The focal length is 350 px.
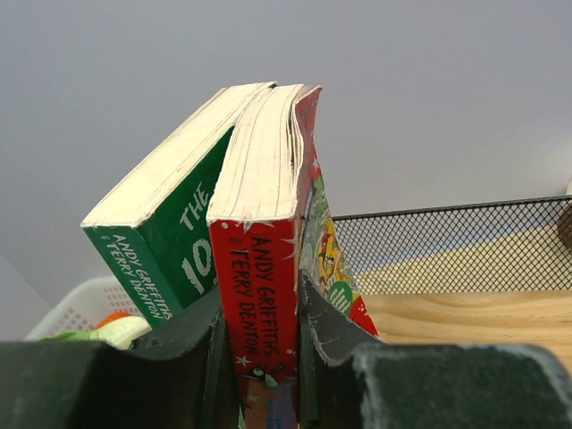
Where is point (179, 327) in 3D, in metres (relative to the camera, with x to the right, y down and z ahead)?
(-0.027, 0.026, 0.083)

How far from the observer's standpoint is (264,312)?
0.091 m

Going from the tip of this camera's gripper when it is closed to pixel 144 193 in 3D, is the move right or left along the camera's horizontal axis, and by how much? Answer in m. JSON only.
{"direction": "left", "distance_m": 0.040}

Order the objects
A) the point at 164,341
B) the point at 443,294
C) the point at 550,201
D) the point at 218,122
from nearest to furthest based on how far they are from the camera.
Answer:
1. the point at 164,341
2. the point at 218,122
3. the point at 550,201
4. the point at 443,294

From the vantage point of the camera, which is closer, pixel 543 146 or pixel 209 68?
pixel 209 68

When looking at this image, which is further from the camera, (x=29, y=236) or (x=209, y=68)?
(x=29, y=236)

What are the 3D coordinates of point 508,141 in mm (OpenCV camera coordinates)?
(292, -102, 463)

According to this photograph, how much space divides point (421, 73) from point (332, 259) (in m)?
0.328

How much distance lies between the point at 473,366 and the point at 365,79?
1.399 ft

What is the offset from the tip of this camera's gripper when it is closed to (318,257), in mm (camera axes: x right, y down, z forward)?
(21, -6, 15)

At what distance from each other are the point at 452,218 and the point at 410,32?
250mm

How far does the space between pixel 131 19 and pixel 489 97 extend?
0.427 meters

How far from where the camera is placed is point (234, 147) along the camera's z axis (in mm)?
108

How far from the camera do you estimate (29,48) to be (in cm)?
37.9

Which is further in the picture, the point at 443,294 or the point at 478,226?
the point at 443,294

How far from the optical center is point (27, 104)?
0.411 metres

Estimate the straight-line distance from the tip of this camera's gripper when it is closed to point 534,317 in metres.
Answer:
0.209

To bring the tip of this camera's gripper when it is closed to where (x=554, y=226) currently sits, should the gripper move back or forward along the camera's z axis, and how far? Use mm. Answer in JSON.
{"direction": "forward", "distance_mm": 84}

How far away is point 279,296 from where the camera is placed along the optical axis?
0.289 feet

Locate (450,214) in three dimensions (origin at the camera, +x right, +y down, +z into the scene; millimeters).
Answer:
(113, -2, 247)

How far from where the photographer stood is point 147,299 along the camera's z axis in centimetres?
11.9

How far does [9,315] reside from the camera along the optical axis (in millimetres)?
514

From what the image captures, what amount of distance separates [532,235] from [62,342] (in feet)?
0.920

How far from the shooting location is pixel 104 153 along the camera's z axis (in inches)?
17.63

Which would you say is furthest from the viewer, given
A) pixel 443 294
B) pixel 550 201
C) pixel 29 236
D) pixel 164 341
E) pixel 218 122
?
pixel 29 236

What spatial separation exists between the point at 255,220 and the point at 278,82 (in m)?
0.370

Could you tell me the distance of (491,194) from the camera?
506 mm
